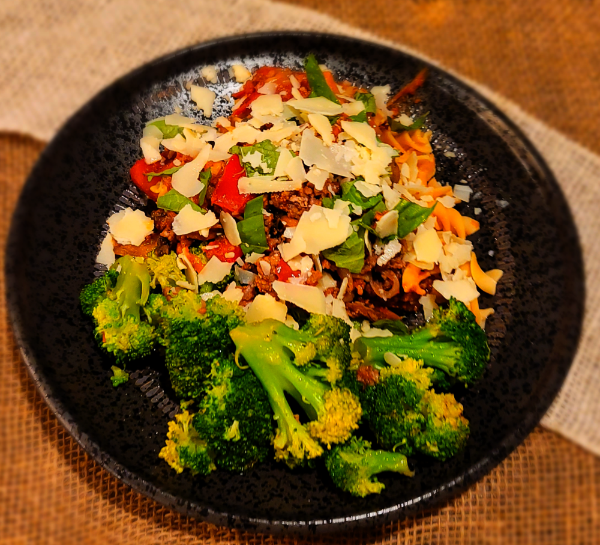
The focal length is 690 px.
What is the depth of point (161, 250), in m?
0.339
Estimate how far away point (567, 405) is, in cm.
41.8
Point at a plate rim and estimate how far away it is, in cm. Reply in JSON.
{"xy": [315, 523], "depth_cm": 28.8}
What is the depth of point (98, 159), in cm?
35.9
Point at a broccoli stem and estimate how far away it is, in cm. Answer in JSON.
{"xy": [411, 348], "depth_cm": 31.3}
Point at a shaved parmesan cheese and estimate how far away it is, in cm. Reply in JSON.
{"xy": [317, 232], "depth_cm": 31.9}
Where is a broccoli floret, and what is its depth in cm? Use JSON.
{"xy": [299, 386], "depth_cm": 29.8}
